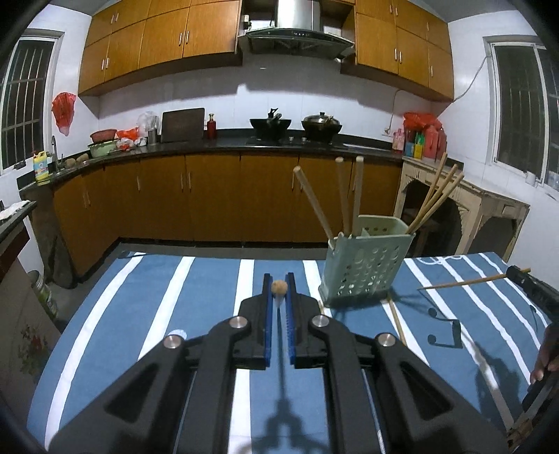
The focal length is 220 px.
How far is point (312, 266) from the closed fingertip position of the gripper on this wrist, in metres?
0.327

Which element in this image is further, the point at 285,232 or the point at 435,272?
the point at 285,232

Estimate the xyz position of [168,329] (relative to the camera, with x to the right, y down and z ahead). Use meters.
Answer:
(-0.171, 0.159, 0.274)

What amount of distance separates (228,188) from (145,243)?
36.01 inches

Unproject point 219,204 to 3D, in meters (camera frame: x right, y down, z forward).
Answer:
(-0.418, -0.167, 1.469)

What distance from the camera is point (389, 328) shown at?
29.7 cm

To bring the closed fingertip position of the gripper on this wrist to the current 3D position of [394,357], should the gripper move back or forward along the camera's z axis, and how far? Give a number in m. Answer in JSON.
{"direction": "back", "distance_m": 0.076}

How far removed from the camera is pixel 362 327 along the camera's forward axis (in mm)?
303

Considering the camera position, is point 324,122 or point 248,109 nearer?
point 324,122

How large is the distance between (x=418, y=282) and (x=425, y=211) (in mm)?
224

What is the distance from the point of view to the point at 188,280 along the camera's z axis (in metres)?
0.382

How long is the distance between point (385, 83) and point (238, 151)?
5.249 ft

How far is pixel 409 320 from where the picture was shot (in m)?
0.306

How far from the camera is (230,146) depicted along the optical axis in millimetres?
1307

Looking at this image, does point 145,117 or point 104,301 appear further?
point 145,117

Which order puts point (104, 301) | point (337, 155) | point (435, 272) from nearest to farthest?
point (104, 301) < point (435, 272) < point (337, 155)

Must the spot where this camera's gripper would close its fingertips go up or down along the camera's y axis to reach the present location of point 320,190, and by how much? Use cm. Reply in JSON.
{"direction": "up", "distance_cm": 29.7}

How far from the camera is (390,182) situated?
144.5 centimetres

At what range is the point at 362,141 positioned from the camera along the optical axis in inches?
72.27

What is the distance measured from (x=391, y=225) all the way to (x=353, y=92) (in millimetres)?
1874

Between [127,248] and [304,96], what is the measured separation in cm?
203.8

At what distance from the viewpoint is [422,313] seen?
12.53 inches

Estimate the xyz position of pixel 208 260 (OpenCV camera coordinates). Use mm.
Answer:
(-152, 71, 442)

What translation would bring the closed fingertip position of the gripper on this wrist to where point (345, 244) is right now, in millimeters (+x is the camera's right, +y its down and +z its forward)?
(90, -11, 150)

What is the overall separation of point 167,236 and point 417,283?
1687mm

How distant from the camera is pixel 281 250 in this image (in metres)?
1.640

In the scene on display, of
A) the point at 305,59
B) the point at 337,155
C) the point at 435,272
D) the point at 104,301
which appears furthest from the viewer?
the point at 305,59
